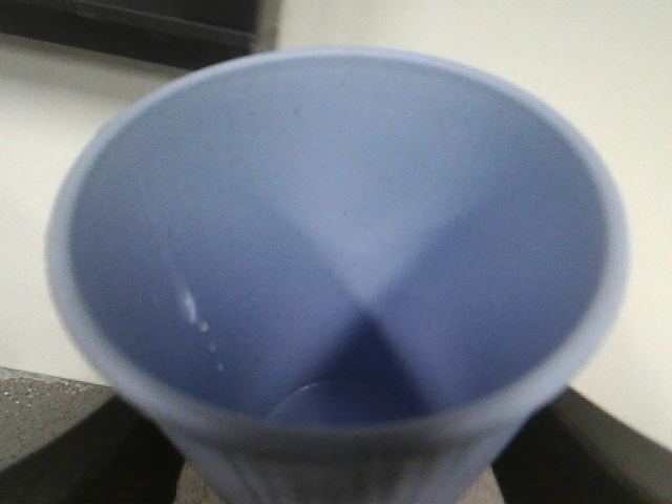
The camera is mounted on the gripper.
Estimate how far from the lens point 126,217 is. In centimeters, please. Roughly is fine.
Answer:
around 9cm
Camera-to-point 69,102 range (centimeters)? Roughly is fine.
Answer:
around 35cm
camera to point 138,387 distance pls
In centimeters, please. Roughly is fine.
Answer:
around 6cm
